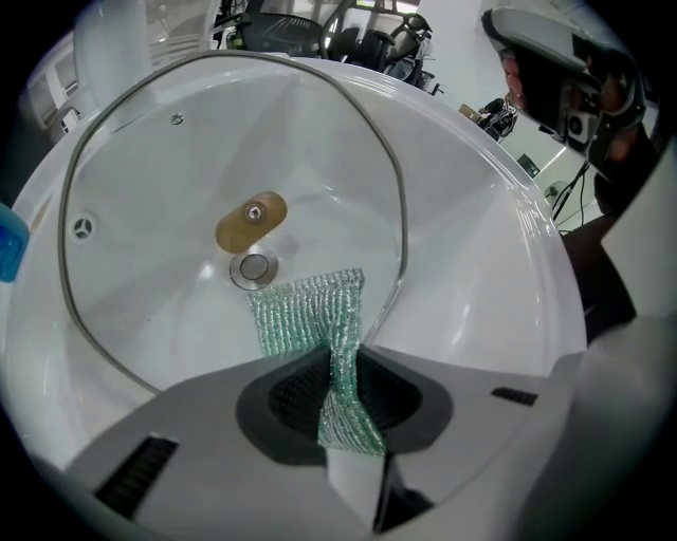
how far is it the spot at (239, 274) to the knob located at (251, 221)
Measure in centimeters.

It's about 9.2 cm.

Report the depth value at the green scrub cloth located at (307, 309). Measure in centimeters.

Maybe 11.0 cm.

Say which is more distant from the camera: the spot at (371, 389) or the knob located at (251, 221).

That would be the knob located at (251, 221).

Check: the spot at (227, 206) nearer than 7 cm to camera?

No.

